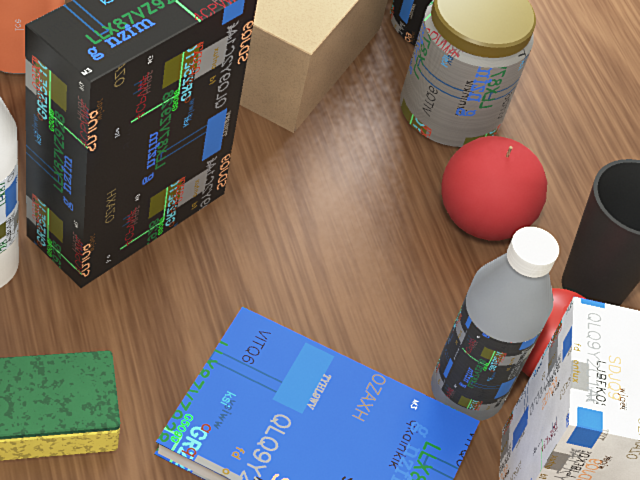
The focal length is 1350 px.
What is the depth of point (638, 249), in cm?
96.0
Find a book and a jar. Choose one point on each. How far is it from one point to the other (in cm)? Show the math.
Book: pixel (307, 416), depth: about 91.9 cm
Jar: pixel (466, 67), depth: about 104.5 cm
Gap in the image plane: about 28.1 cm
Depth gap = 104.5 - 91.9 = 12.6 cm
Total distance = sqrt(gap in the image plane^2 + depth gap^2) = sqrt(28.1^2 + 12.6^2) = 30.8 cm
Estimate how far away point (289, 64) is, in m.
1.049
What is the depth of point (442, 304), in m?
1.018
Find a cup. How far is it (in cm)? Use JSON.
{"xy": [607, 241], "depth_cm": 96.6}
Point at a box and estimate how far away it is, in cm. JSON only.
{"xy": [128, 122], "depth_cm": 87.1}
